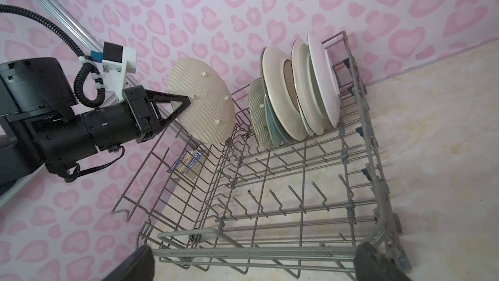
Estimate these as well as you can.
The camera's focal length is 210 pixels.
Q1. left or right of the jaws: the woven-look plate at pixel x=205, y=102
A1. Confirmed: left.

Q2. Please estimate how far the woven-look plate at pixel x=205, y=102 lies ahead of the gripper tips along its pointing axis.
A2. Looks like 0.333 m.

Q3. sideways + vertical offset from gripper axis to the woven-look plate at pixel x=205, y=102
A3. Go 0.089 m to the left and 0.037 m down.

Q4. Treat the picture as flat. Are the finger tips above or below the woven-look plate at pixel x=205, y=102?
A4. The finger tips appear below the woven-look plate at pixel x=205, y=102 in the picture.

